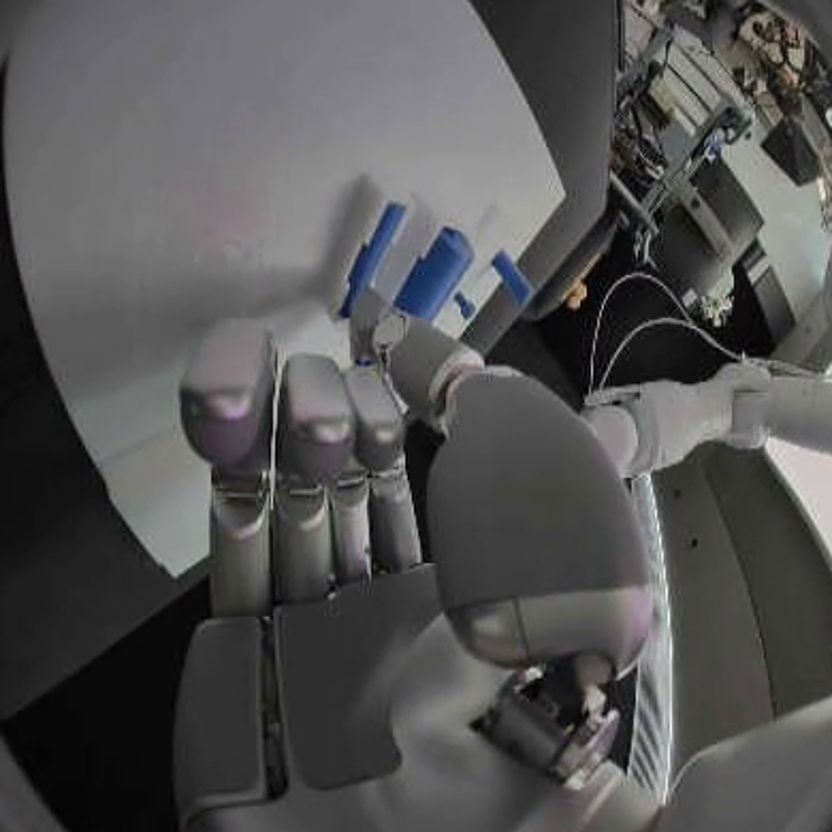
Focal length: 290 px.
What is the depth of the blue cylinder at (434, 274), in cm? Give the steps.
Physical size: about 2.3 cm
Edge pixels: (416, 262), (455, 288)
Size in pixels = sqrt((455 - 416)^2 + (288 - 262)^2) = 47 px
Distance = focal length * physical size / size in pixels = 290 * 2.3 / 47 = 14.2 cm
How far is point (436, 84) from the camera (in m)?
0.08
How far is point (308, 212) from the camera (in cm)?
9.1
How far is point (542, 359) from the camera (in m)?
2.62
